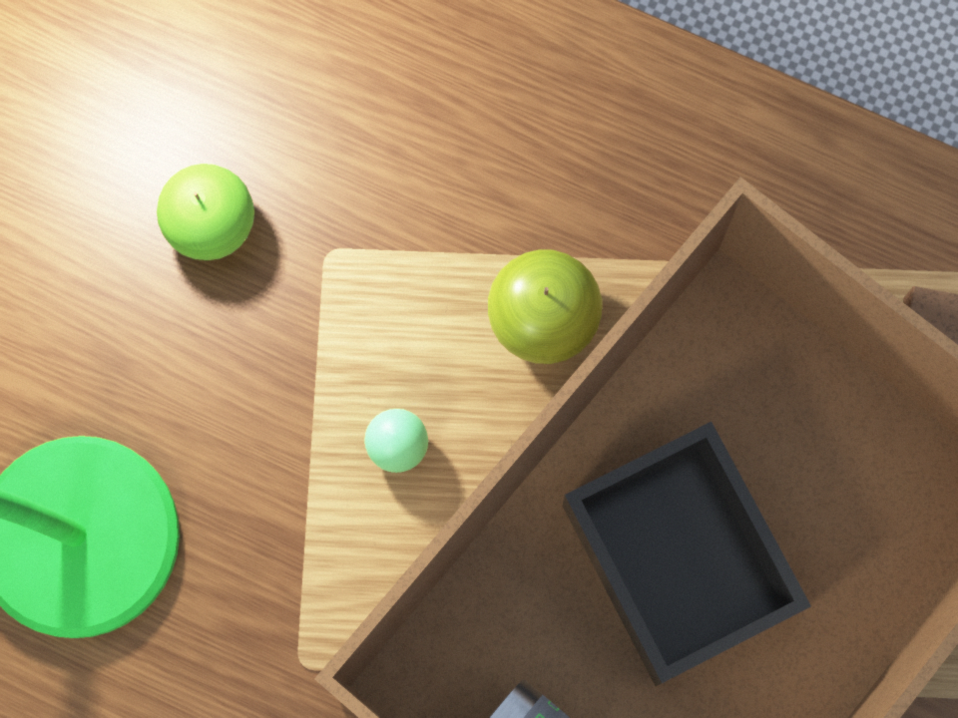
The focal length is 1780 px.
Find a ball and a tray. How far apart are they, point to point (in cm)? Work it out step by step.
Ball: at (396, 440), depth ≈ 109.8 cm
Tray: at (684, 553), depth ≈ 111.3 cm
Difference in the image plane ≈ 19.2 cm
Depth difference = 111.3 - 109.8 = 1.5 cm
Distance = √(difference in the image plane² + depth difference²) = √(19.2² + 1.5²) = 19.3 cm
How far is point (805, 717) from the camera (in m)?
1.093
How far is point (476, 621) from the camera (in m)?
1.109
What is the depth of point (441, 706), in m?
1.098
